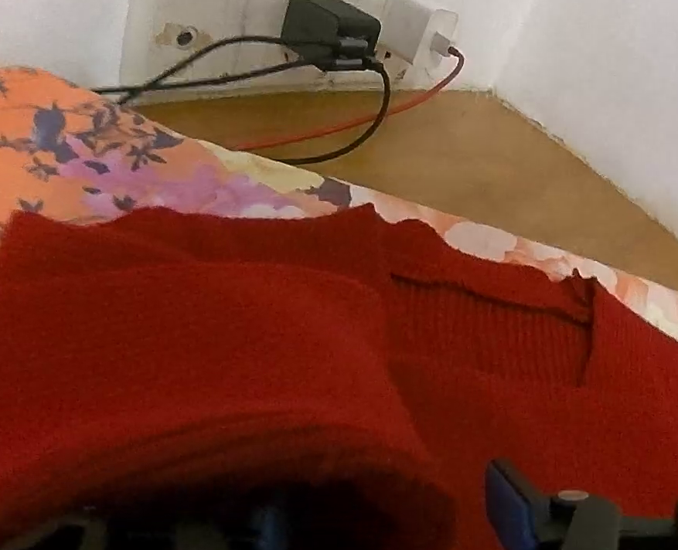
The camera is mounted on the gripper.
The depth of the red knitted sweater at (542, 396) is 25.4 centimeters.
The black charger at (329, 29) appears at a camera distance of 37.2 centimeters.
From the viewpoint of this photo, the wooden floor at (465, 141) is 50.1 centimeters away.
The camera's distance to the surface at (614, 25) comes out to 49.8 centimeters.
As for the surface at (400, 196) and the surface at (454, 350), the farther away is the surface at (400, 196).
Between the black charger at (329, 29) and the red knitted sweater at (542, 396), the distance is 27.5 centimeters.
